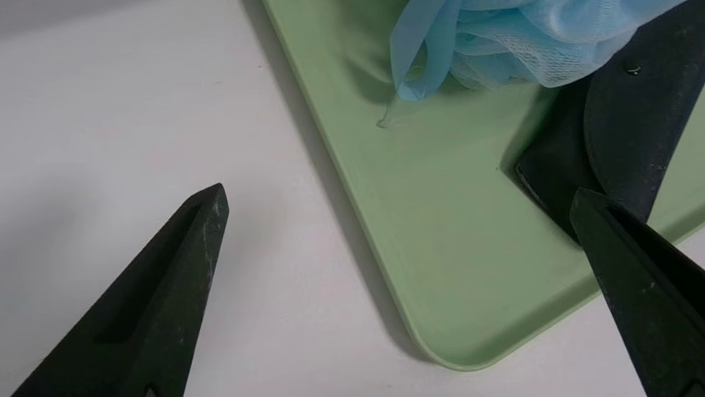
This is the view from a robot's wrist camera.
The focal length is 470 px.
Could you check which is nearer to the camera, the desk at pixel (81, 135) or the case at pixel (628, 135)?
The desk is closer to the camera.
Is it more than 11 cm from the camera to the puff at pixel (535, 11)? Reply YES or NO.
YES
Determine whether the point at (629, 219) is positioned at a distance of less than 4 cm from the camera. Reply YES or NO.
NO
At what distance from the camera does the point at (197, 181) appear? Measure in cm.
Estimated at 21.1 cm.
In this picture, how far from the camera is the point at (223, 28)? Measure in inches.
The point at (223, 28) sits about 8.9 in away.
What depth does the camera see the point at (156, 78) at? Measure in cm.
The point at (156, 78) sits about 21.3 cm away.
